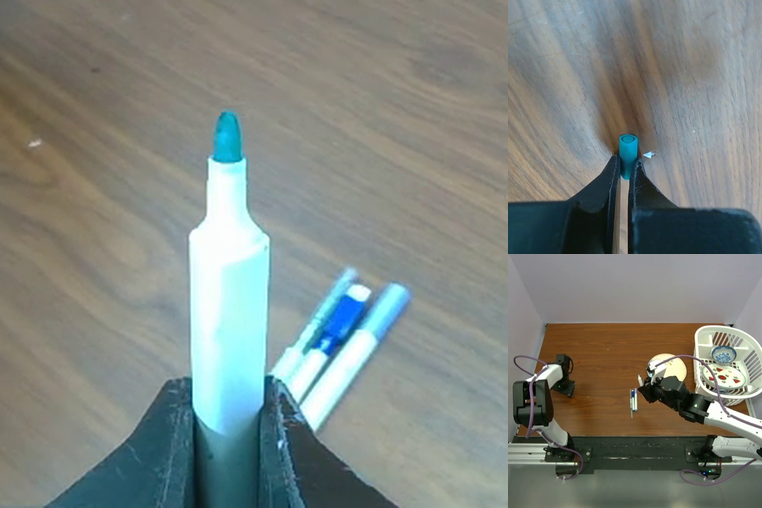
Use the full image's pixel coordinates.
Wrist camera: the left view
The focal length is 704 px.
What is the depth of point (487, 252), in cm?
36.6
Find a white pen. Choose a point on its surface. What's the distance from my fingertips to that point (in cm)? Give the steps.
Where the fingertips would meet: pixel (228, 396), depth ≈ 14.9 cm
White pen: pixel (228, 302), depth ≈ 10.5 cm
Ahead = object depth − fingertip depth = 10.5 − 14.9 = -4.4 cm
Right of the fingertips ≈ 0.0 cm
Down from the fingertips ≈ -1.9 cm
Total distance = √(ahead² + right² + down²) = √((-4.4)² + 0.0² + (-1.9)²) = 4.8 cm
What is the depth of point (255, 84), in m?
0.42
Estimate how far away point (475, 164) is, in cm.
38.2
